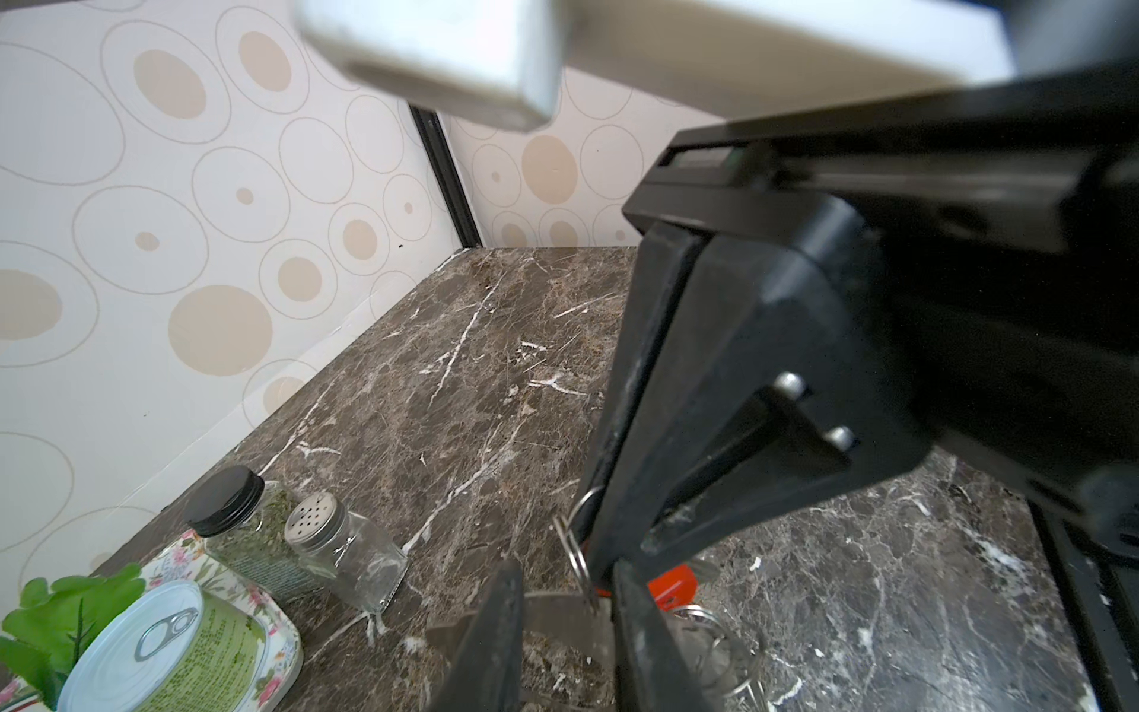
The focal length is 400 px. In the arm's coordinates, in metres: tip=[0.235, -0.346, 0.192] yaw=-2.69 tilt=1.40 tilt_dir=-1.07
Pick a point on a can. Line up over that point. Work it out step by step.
Can: pixel (175, 656)
Where the gripper would land: below the image
Offset right in the image ≈ -0.261 m
Offset up in the image ≈ 0.044 m
Image right, in the arm's axes = (cos(yaw), sin(yaw)) = (cos(-2.69), sin(-2.69)) = (-0.900, -0.436)
Image up, in the arm's axes = (-sin(yaw), cos(yaw)) = (0.436, -0.900)
Move = offset right × image right + offset up × image up = -0.261 × (-0.900, -0.436) + 0.044 × (0.436, -0.900) = (0.254, 0.074) m
New position = tip + move = (0.235, -0.346) + (0.254, 0.074) = (0.489, -0.272) m
Length of the move = √(0.254² + 0.074²) = 0.265 m
Lined up to begin with (within 0.02 m)? 0.265 ≥ 0.02, so no
